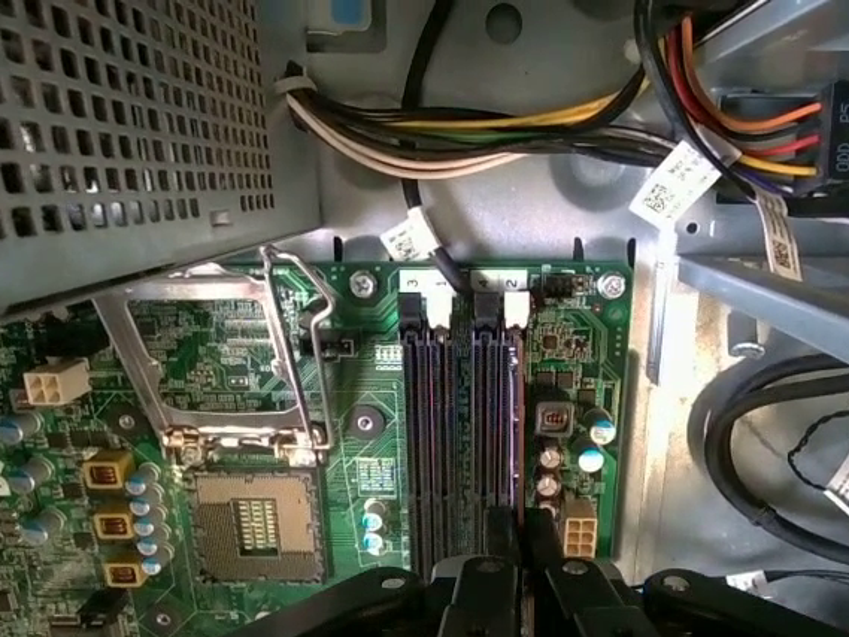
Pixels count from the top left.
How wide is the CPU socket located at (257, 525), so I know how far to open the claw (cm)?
4.1cm

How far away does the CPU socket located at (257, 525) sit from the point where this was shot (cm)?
19.4cm

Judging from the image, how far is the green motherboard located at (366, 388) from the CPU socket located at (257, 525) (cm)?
6.2cm

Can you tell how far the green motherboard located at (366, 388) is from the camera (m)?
0.181m

